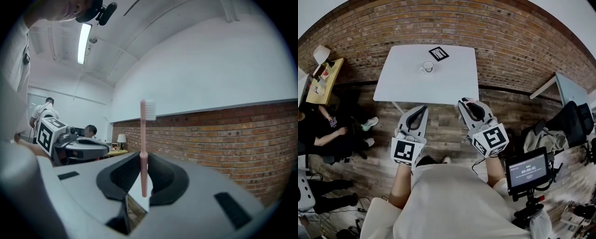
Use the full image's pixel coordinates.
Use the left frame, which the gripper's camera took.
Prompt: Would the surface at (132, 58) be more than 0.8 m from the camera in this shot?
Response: yes

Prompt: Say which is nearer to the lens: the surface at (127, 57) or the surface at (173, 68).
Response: Looks like the surface at (173, 68).

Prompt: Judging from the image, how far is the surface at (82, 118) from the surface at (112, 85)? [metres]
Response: I'd say 1.7 m.

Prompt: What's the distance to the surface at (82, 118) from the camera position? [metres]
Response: It's 1.7 m away.

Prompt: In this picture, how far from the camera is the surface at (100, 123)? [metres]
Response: About 2.1 m from the camera.

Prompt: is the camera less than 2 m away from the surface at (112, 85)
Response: no

